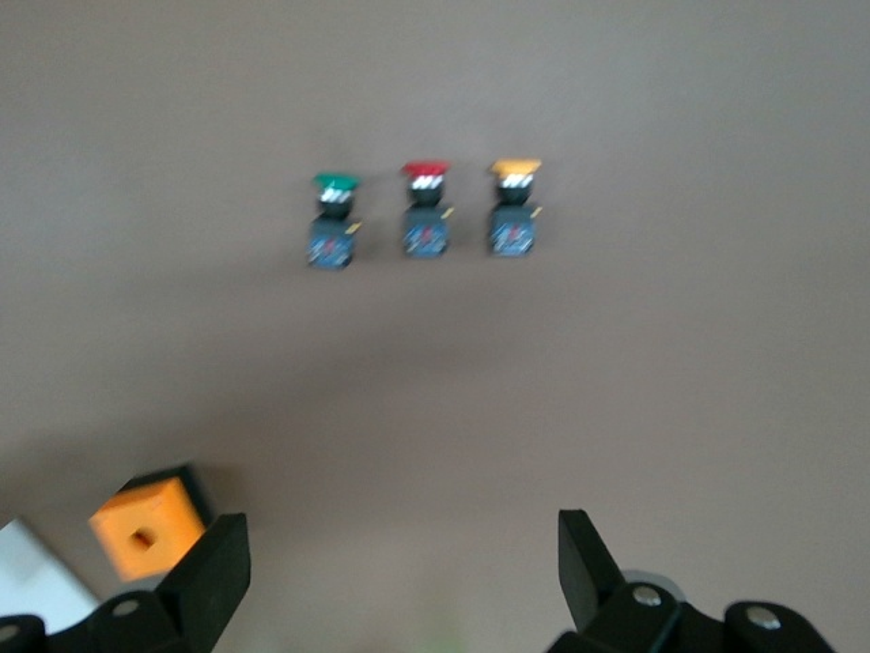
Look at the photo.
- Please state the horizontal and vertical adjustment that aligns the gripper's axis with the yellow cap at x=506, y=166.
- You'd move 71 mm right and 163 mm up.
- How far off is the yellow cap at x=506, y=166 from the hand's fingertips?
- Around 348 mm to the yellow cap at x=506, y=166.
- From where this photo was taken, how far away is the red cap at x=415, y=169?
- The depth is 442 mm.
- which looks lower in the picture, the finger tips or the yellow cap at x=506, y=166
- In the picture, the finger tips appear lower than the yellow cap at x=506, y=166.
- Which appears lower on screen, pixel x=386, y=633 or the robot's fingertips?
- In the 2D image, pixel x=386, y=633 appears lower than the robot's fingertips.
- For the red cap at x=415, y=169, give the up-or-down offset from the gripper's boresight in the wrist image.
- About 160 mm up.
